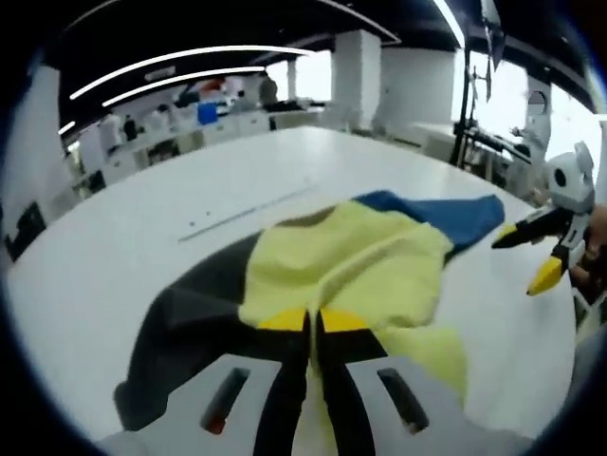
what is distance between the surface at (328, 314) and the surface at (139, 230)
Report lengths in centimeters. Approximately 34.2 centimeters
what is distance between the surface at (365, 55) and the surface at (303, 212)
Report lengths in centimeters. Approximately 432.4 centimeters
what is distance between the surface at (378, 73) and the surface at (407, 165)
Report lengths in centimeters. Approximately 425.6 centimeters
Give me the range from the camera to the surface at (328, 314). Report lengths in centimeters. Approximately 10.2 centimeters
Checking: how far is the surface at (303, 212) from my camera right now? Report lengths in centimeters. Approximately 29.4 centimeters
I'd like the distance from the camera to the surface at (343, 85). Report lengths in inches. Approximately 138.5 inches
